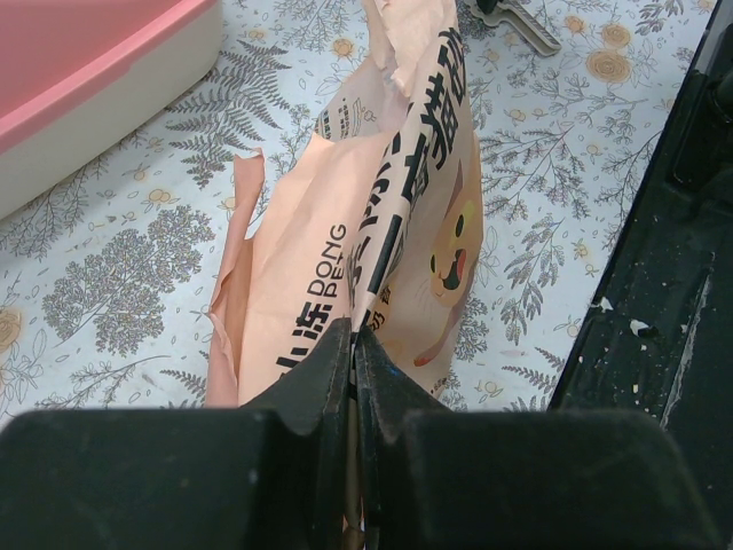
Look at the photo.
(1) Report the depth value at the spot at column 298, row 70. A rough figure will do. Use a full sentence.
Solution: The distance between the camera and the spot at column 298, row 70 comes out to 396 mm.
(2) What's the distance between the spot at column 512, row 249 and the spot at column 298, row 70? A rough figure will do. Use a full sentence.
Solution: The 3D distance between the spot at column 512, row 249 and the spot at column 298, row 70 comes to 241 mm.
(3) The spot at column 644, row 356 is how far from the camera? A rough figure will do. Use a full sentence.
Solution: The spot at column 644, row 356 lies at roughly 310 mm from the camera.
(4) How far are the spot at column 154, row 185 and the spot at column 644, row 356 from each other? A rough figure will do. Use a full sentence.
Solution: The spot at column 644, row 356 lies at a distance from the spot at column 154, row 185 of about 384 mm.
(5) The spot at column 601, row 295 — depth? A rough figure will do. Use a full sentence.
Solution: Measured from the camera, the spot at column 601, row 295 is 327 mm away.
(6) From this vantage point, how far off is the spot at column 154, row 185? A rough figure will do. Use a full sentence.
Solution: Looking through the camera, the spot at column 154, row 185 is about 352 mm away.
